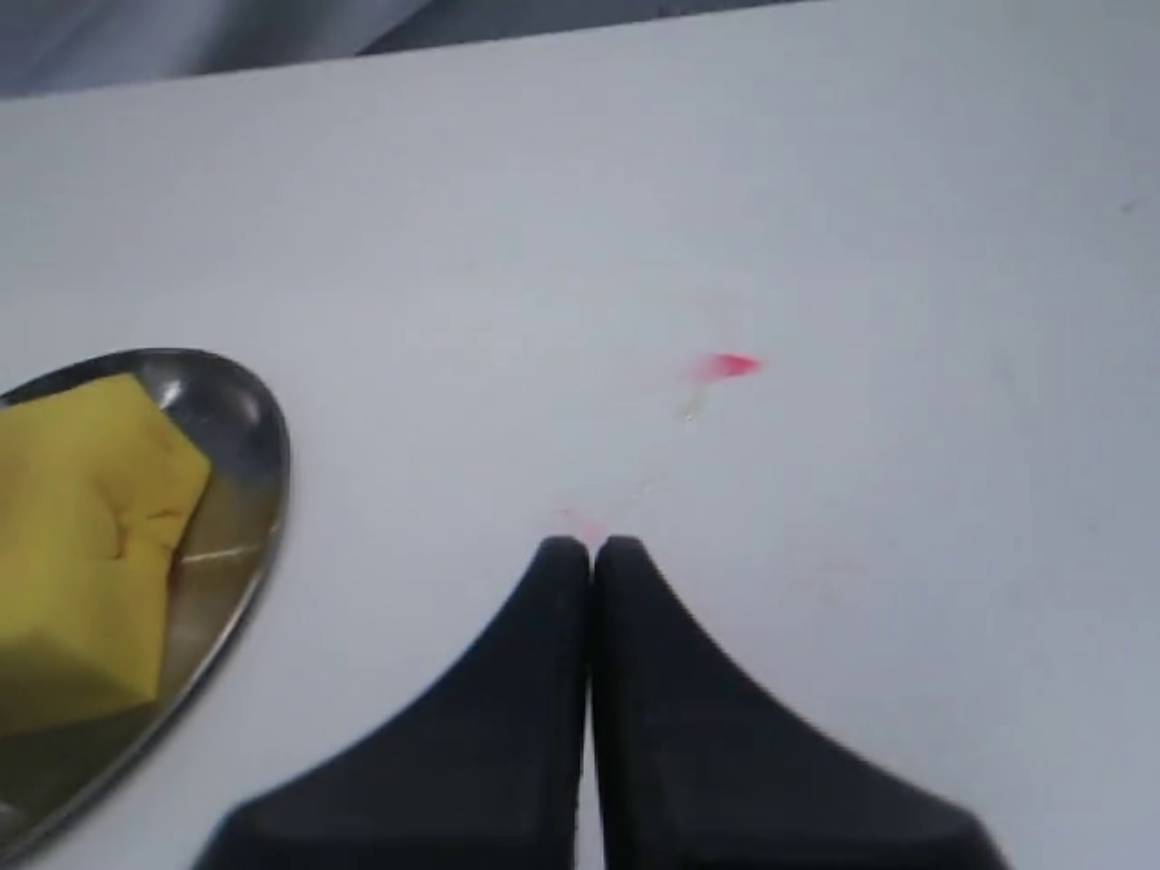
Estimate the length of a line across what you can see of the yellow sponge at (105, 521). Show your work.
Actual size ≈ 13.0 cm
Endpoints: (105, 379), (105, 715)
Size in the image = 715 − 379 = 336 px
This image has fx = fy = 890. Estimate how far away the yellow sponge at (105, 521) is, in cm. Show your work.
Depth = focal length × actual size / size in the image = 890 × 13.0 / 336 = 34.4 cm
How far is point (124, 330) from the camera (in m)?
0.51
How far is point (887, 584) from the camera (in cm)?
29.6
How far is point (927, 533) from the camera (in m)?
0.30
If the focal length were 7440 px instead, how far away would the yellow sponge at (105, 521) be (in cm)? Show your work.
Depth = focal length × actual size / size in the image = 7440 × 13.0 / 336 = 287.9 cm
